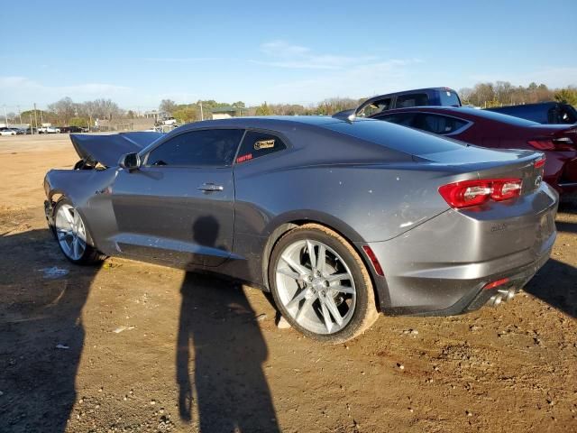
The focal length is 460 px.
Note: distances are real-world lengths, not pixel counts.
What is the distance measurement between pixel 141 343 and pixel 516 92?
47.1m

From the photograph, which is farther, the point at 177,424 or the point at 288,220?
the point at 288,220

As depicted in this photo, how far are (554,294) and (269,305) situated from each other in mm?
2277

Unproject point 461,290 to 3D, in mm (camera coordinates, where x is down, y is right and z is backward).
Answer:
(411, 966, -2549)

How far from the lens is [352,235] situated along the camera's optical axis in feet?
8.95

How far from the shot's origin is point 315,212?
2869 millimetres

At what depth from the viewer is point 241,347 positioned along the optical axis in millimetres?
3002

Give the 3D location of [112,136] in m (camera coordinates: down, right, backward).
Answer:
(-0.97, -2.14, -5.53)

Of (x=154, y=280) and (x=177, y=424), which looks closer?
(x=177, y=424)

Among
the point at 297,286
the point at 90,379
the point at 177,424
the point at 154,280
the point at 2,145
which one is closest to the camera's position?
the point at 177,424

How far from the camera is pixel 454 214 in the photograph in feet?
8.16

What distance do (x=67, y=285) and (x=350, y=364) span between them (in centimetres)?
286

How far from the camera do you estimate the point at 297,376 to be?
2.66 metres

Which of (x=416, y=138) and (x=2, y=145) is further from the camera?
(x=2, y=145)

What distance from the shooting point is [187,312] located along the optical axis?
3.58 meters

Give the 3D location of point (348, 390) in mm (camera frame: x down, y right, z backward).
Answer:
(962, 332, -2525)

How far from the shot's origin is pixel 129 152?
17.3ft

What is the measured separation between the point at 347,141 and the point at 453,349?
1510 millimetres

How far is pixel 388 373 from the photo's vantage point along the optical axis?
267cm

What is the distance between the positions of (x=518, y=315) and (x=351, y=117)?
2002 millimetres

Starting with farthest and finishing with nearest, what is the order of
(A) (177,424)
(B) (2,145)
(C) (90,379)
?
(B) (2,145) > (C) (90,379) > (A) (177,424)

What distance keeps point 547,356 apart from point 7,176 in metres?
14.9

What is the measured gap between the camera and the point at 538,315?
332 centimetres
